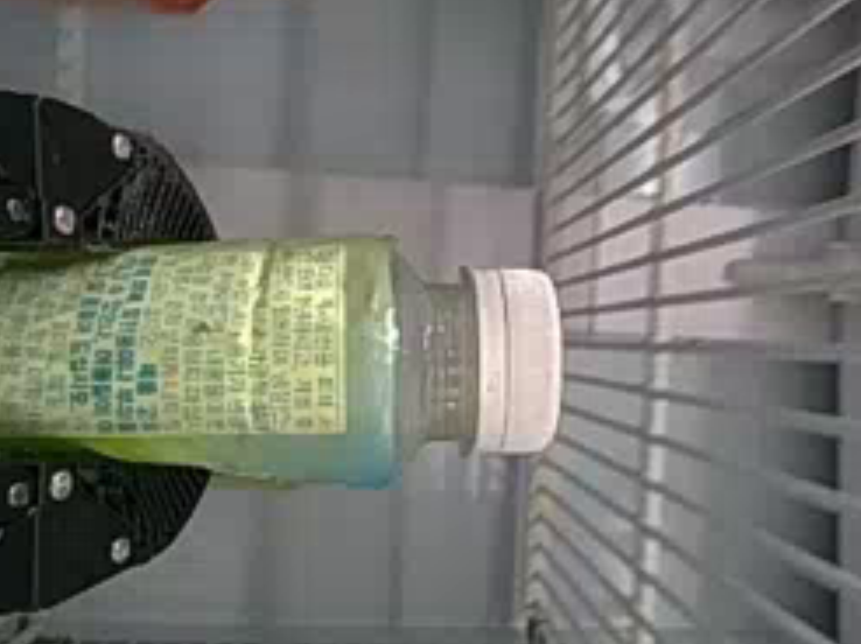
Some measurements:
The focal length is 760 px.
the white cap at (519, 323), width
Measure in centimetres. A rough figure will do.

Somewhere near 2 centimetres.

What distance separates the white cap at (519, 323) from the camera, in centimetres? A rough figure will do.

16 centimetres, roughly.

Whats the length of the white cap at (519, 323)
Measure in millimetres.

close to 40 millimetres

